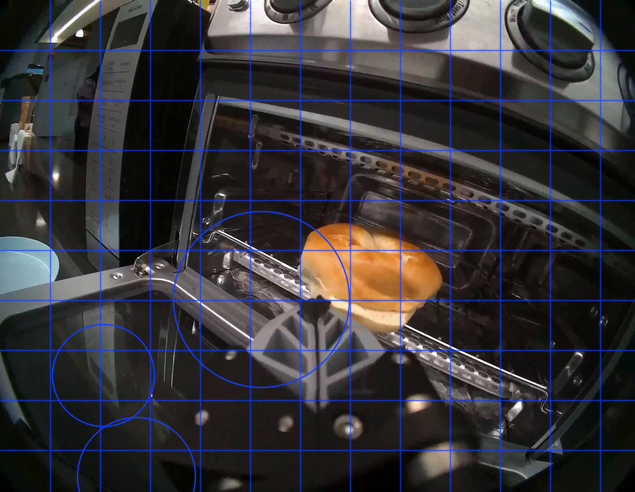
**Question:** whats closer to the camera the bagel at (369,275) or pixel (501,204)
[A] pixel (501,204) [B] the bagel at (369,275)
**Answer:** B

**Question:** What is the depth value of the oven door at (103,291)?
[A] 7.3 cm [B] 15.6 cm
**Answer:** B

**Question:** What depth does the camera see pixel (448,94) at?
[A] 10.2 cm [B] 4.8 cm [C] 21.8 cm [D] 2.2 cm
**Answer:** A

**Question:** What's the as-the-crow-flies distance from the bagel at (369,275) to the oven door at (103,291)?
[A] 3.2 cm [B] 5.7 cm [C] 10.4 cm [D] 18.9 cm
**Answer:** D

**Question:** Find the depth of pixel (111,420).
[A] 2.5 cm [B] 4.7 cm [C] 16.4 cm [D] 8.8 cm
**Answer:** D

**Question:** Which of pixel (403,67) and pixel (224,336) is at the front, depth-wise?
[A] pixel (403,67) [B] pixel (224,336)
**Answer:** A

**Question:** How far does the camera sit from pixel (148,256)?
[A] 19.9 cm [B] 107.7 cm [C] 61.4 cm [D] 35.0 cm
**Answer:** A

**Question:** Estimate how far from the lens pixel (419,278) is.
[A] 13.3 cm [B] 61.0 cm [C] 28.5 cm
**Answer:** A

